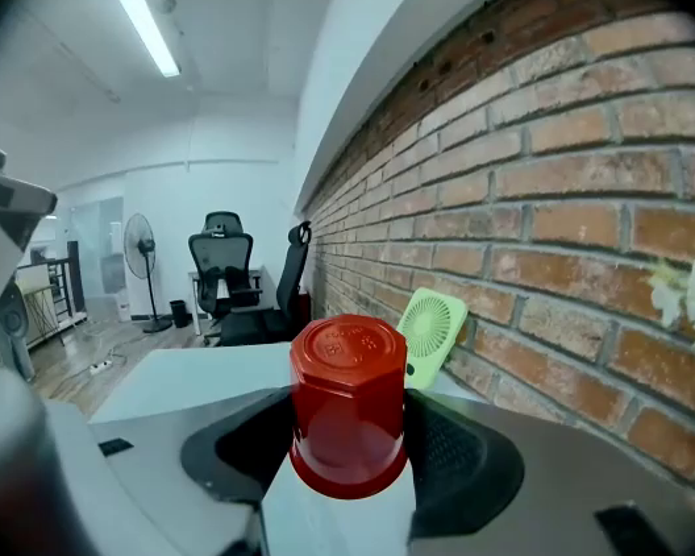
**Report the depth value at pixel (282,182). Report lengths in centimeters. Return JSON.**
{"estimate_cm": 247.7}

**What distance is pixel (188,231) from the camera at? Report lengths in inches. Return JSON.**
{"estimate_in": 86.8}

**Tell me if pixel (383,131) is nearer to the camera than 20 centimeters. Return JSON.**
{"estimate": false}

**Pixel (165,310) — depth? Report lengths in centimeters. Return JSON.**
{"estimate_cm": 217.0}

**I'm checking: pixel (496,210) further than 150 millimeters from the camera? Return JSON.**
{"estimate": true}

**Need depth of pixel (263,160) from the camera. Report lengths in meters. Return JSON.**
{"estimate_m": 2.361}

